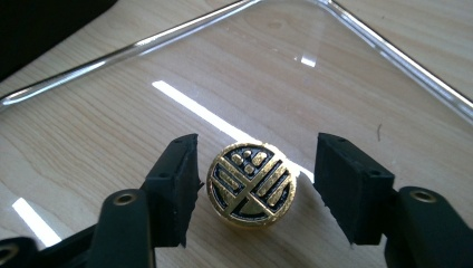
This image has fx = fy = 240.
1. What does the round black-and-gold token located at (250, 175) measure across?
3.2 centimeters
